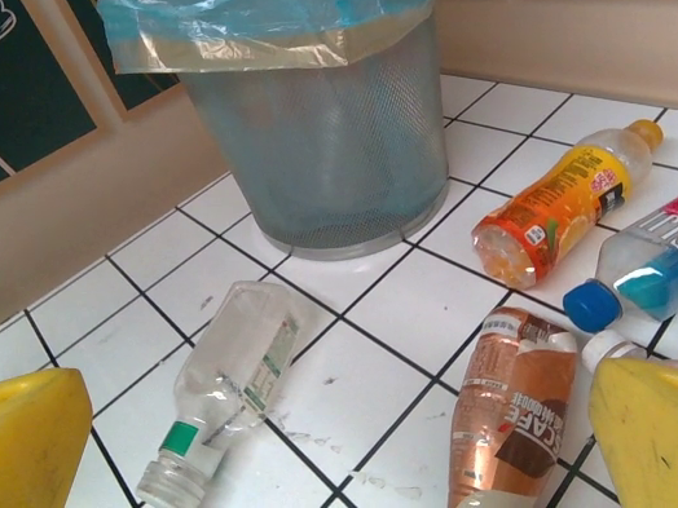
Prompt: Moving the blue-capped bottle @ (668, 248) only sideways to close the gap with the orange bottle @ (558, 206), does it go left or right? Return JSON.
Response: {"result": "left"}

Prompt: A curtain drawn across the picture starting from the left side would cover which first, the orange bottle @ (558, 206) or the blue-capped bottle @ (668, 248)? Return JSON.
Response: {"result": "the orange bottle"}

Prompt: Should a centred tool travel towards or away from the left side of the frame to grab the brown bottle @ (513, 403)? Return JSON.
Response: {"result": "away from"}

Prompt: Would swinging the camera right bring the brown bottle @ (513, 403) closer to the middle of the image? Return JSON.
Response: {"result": "yes"}

